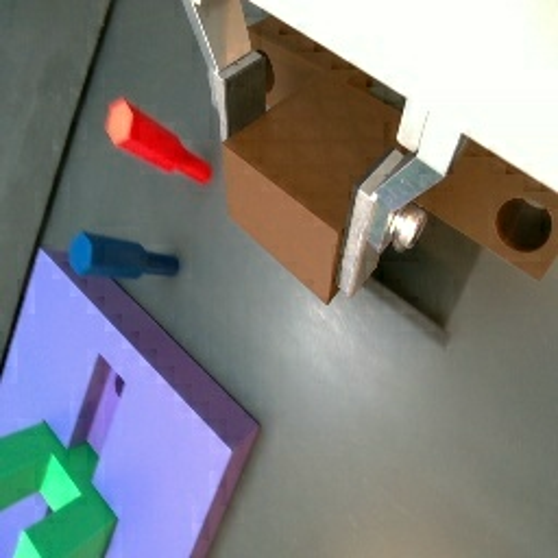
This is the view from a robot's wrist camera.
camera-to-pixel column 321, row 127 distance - 167 mm.
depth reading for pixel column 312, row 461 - 270 mm.
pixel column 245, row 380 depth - 293 mm.
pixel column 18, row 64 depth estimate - 337 mm.
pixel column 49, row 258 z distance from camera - 308 mm.
